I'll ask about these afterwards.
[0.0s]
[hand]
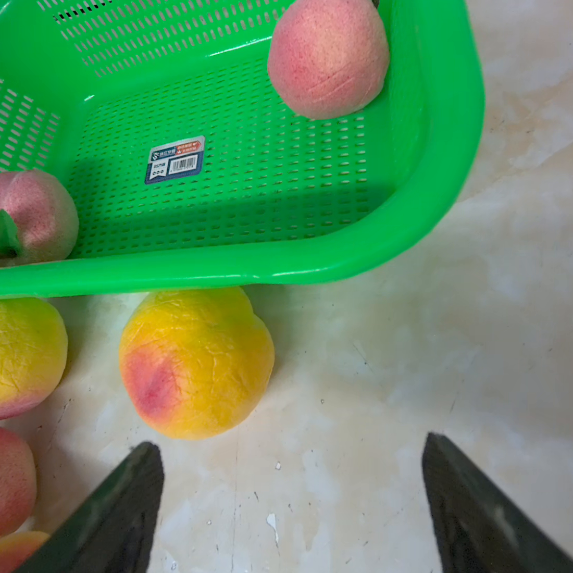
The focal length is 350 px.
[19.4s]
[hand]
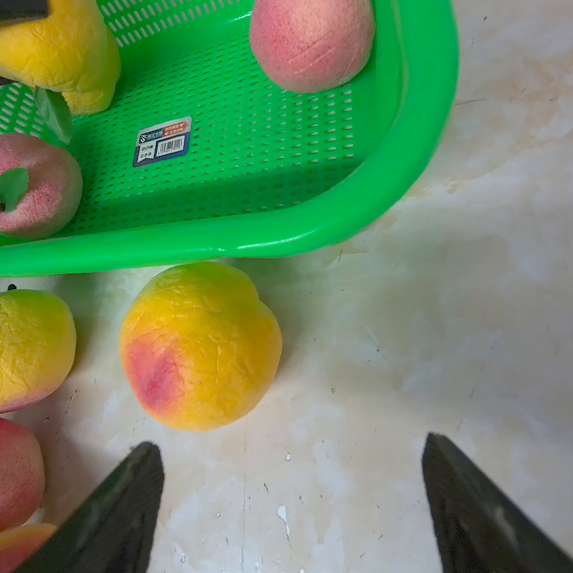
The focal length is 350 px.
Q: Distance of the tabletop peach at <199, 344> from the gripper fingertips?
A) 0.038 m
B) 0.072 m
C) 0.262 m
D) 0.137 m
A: B
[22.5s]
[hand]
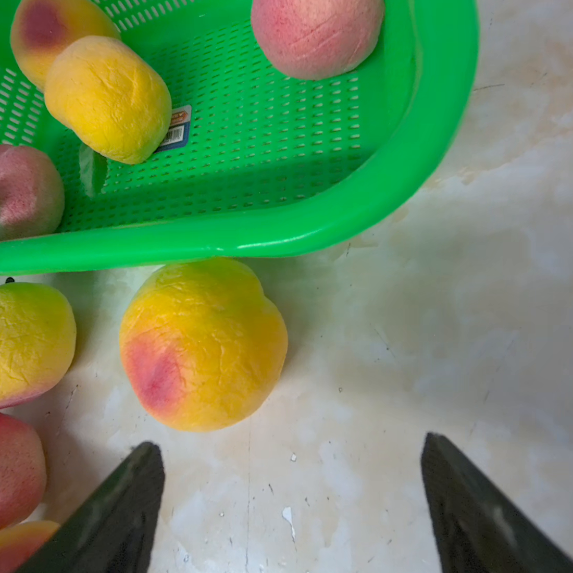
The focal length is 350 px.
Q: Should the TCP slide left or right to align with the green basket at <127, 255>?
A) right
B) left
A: B
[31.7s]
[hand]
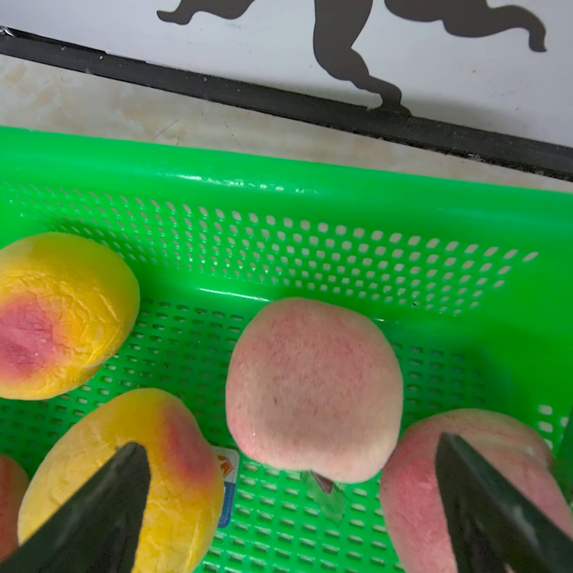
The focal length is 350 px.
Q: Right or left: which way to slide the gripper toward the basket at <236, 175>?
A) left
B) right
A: A
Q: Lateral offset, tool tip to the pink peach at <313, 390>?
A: right 0.008 m
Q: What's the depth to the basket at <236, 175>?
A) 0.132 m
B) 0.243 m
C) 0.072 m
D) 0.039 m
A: A
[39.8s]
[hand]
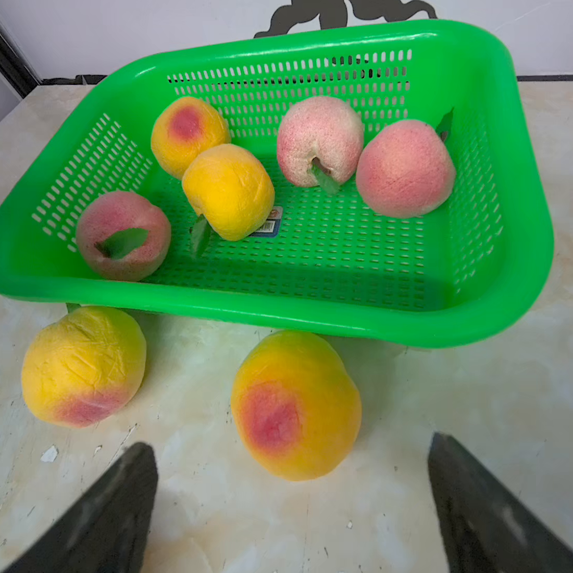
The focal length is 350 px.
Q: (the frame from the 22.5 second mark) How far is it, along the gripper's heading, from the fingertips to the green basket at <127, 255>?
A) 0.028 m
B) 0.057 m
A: B
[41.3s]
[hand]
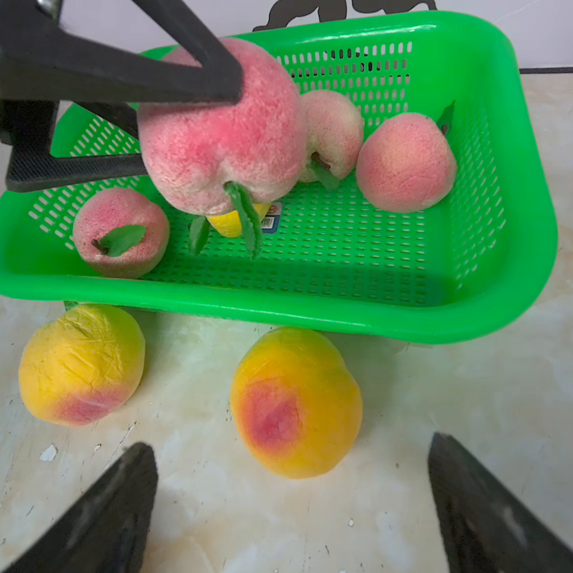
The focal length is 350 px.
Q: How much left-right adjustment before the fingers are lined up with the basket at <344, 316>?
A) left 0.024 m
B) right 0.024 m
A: B
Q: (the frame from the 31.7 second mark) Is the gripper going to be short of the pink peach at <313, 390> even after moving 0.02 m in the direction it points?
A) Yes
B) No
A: A
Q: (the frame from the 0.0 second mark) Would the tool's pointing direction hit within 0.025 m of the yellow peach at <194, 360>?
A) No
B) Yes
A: A
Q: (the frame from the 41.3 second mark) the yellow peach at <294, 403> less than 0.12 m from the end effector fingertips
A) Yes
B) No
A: A
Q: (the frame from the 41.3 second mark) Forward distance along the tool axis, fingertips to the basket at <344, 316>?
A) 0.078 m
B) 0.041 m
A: A
